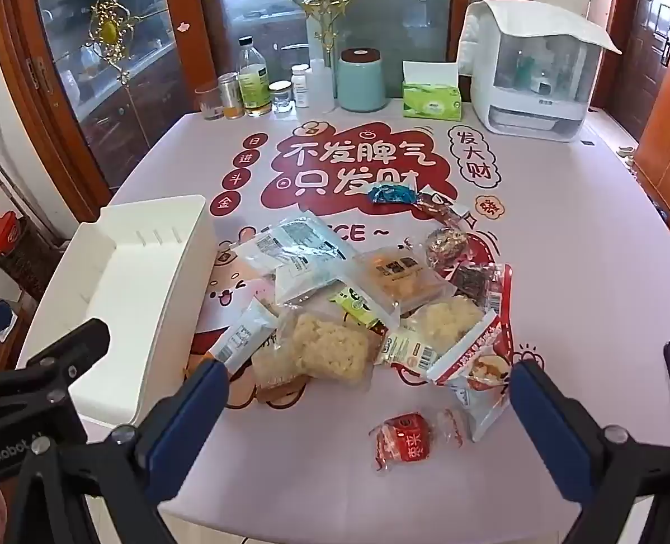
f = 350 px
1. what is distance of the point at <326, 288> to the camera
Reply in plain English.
I'd say 415 millimeters.
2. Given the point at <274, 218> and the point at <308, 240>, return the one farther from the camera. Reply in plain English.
That's the point at <274, 218>.
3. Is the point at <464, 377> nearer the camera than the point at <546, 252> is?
Yes.
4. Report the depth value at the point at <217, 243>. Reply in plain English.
Approximately 474 millimeters.
